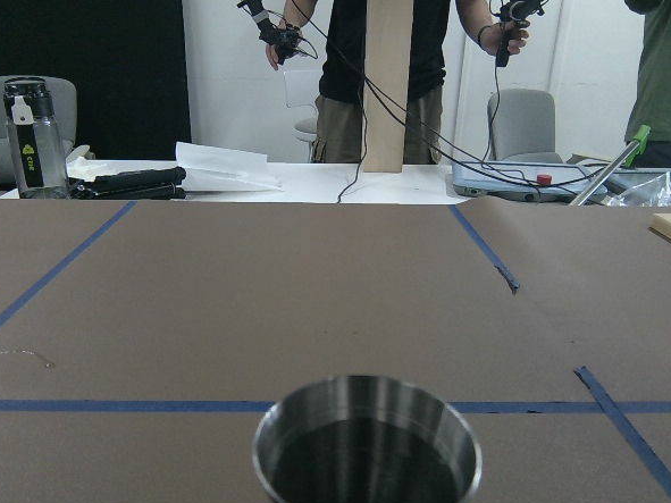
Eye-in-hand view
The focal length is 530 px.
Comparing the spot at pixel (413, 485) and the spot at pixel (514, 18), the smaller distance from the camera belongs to the spot at pixel (413, 485).
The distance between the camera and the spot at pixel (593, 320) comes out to 41.1 centimetres.
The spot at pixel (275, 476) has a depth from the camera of 13.8 centimetres.
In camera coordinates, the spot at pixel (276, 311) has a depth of 41.3 centimetres.
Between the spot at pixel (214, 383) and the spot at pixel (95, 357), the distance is 8.8 centimetres.
